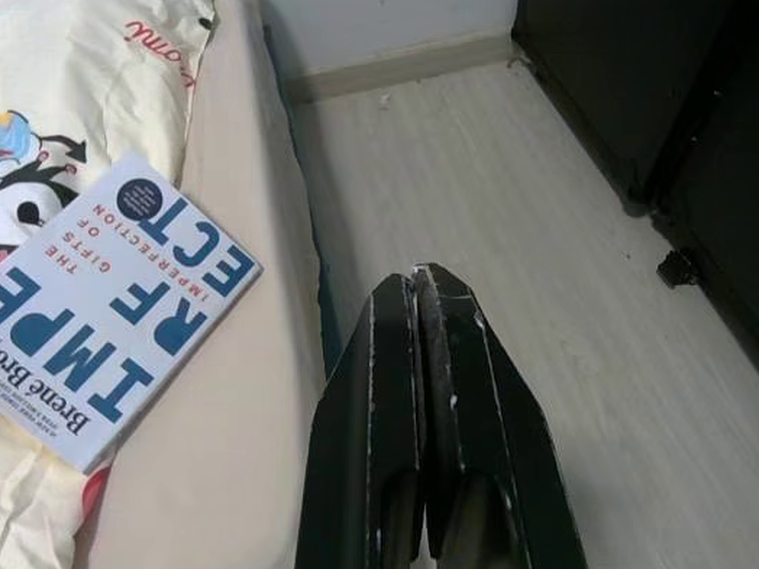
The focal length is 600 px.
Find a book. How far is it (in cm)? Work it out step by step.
Location: (83, 307)
Edges: (20, 245), (171, 376)
Apparent size = √((171 − 20)² + (376 − 245)²) = 200 px
Physical size ≈ 14.9 cm
Distance = focal length × physical size / apparent size = 600 × 14.9 / 200 = 44.7 cm
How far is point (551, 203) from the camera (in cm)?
106.0
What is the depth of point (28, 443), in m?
0.425
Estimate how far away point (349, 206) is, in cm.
109.0
